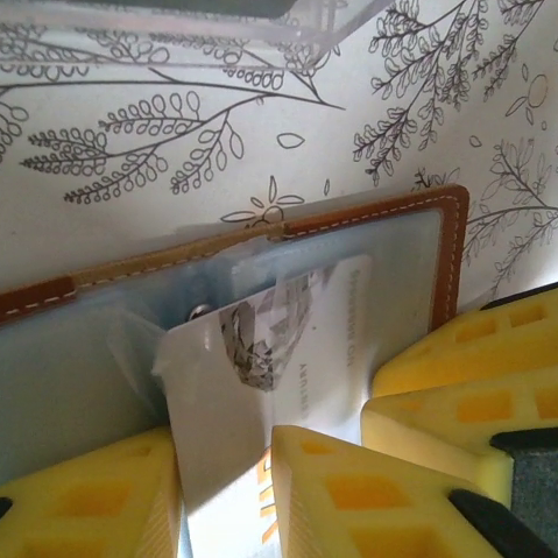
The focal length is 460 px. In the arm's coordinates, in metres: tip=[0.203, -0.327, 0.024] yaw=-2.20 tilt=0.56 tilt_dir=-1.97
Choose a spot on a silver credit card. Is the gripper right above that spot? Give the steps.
Silver credit card: pixel (235, 372)
Where the gripper would land: (230, 445)
Offset right in the image ≈ 0.001 m
Offset up in the image ≈ 0.018 m
Image right, in the arm's axes = (cos(yaw), sin(yaw)) = (cos(-2.20), sin(-2.20)) = (-0.589, -0.808)
Image up, in the arm's axes = (-sin(yaw), cos(yaw)) = (0.808, -0.589)
Move = offset right × image right + offset up × image up = 0.001 × (-0.589, -0.808) + 0.018 × (0.808, -0.589) = (0.014, -0.011) m
New position = tip + move = (0.203, -0.327) + (0.014, -0.011) = (0.217, -0.338) m
Length of the move = √(0.014² + (-0.011)²) = 0.018 m
Lined up (within 0.02 m)? 0.018 < 0.02, so yes
